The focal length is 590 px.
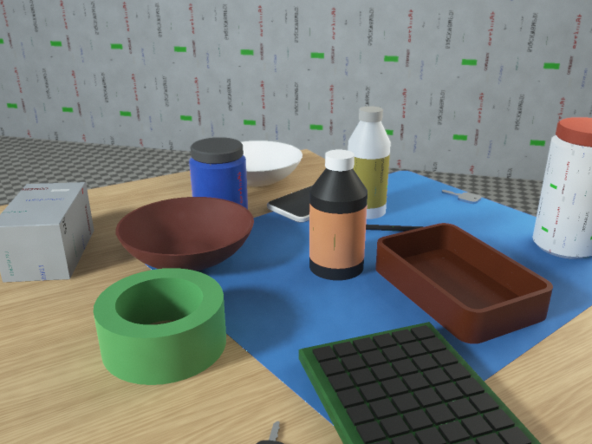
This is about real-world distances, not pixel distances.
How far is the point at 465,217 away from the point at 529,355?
29.3 cm

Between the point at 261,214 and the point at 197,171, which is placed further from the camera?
the point at 261,214

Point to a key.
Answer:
(465, 197)

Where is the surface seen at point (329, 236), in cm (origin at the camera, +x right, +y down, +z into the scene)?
(3.6, 1.5, 62.6)

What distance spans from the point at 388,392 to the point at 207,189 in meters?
0.387

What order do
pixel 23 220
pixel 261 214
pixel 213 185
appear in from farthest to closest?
1. pixel 261 214
2. pixel 213 185
3. pixel 23 220

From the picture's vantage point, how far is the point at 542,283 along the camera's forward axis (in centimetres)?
57.9

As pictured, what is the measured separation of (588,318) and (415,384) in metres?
0.225

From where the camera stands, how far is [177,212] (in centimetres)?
74.3

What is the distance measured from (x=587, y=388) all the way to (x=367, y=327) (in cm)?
19.4

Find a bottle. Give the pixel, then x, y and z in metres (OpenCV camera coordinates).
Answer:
(337,219), at (0.043, -0.002, 0.616)

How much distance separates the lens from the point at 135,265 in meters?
0.680

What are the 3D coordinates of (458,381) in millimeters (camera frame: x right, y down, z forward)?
(131, 128, 473)

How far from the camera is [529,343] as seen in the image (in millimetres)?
544

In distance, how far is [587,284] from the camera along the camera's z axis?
637mm

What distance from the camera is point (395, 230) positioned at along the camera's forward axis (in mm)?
754

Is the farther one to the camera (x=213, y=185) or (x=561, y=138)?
(x=213, y=185)

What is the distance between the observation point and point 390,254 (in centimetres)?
63.1

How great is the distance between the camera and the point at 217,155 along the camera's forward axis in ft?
2.419
